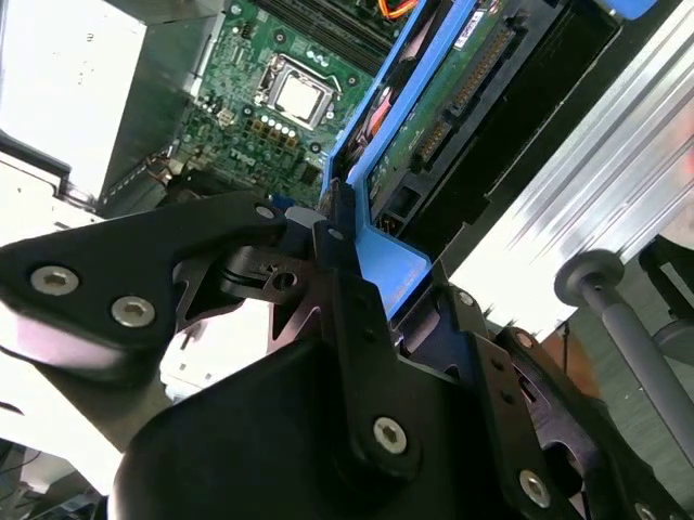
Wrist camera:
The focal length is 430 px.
Could you estimate how far point column 435, row 280 is from the camera (cm)? A rough figure will do. 14
Who's closer to the camera, point column 93, row 180 or point column 424, row 476? point column 424, row 476
Estimate depth: point column 80, row 421. (Unit: cm) A rough figure will do. 6
Work out whether point column 539, row 209 or point column 261, row 376 is the more distant one. point column 539, row 209
Can you tell how far point column 569, row 121 is from the camera (cm)? A rough figure will do. 26
